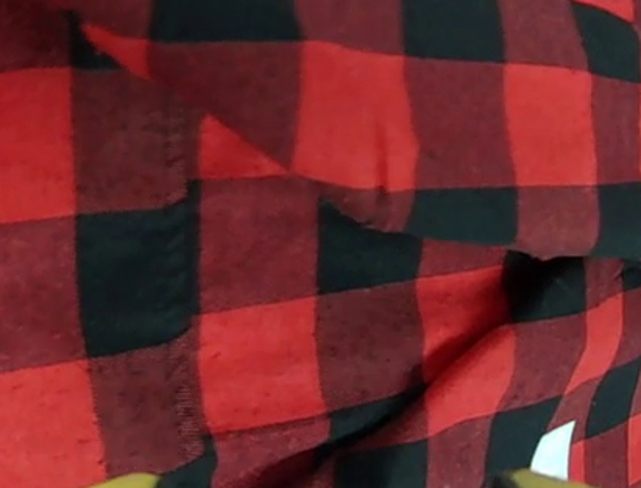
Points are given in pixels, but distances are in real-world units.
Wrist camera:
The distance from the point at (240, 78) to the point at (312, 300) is 7.2cm.
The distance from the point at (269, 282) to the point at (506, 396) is 10.2cm.
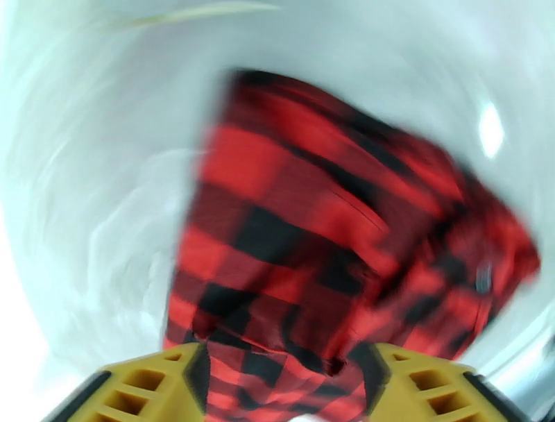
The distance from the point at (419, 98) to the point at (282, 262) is 13.3cm.
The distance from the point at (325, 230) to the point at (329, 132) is 5.7cm.
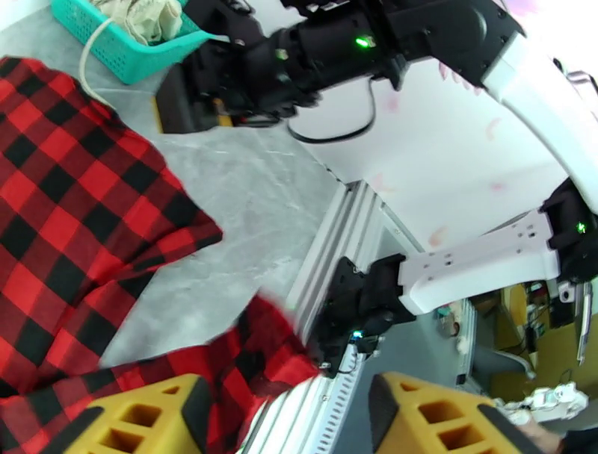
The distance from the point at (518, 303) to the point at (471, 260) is 143.5cm.
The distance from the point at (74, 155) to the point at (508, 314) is 176.5cm.
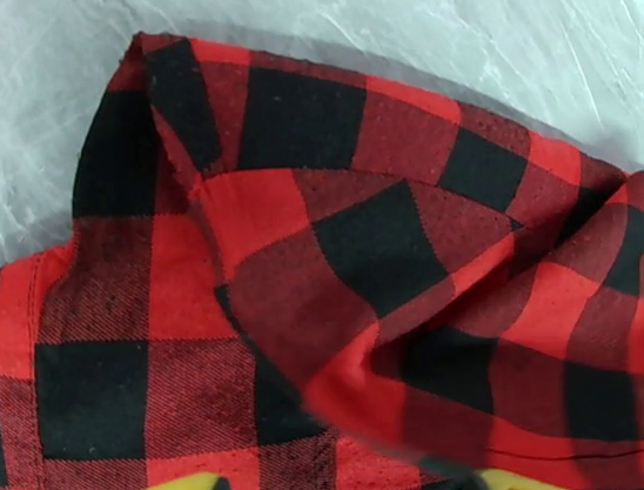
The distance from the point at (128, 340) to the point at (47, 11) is 11.1cm.
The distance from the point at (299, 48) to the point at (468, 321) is 11.7cm.
